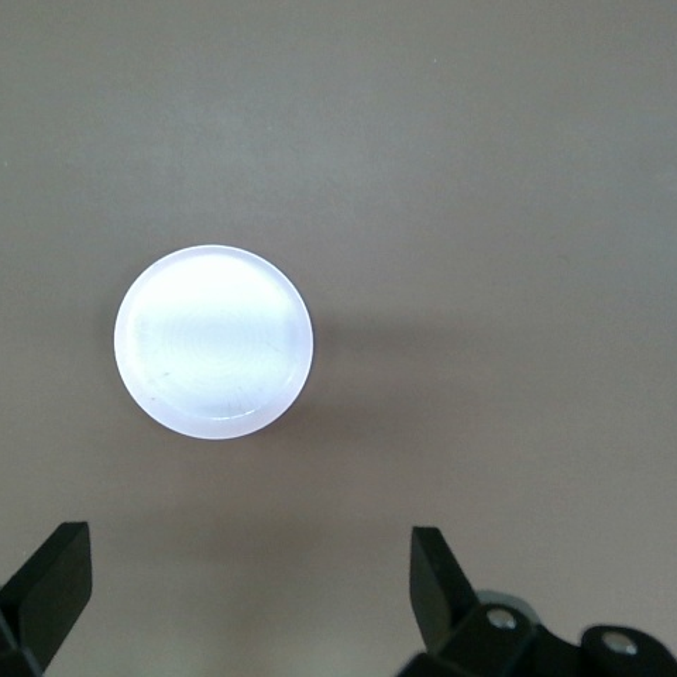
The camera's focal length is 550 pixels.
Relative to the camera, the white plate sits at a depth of fifty-two centimetres.
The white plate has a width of eighteen centimetres.
